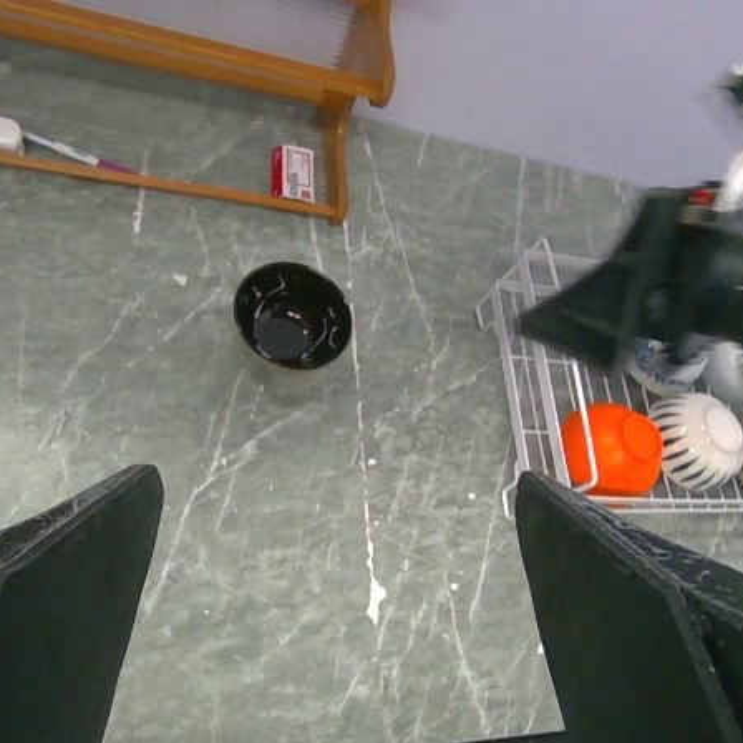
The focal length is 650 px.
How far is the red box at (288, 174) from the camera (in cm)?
71.2
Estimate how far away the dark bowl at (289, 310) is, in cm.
61.6
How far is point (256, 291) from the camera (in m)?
0.61
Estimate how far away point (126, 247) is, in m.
0.64
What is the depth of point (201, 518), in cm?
56.3
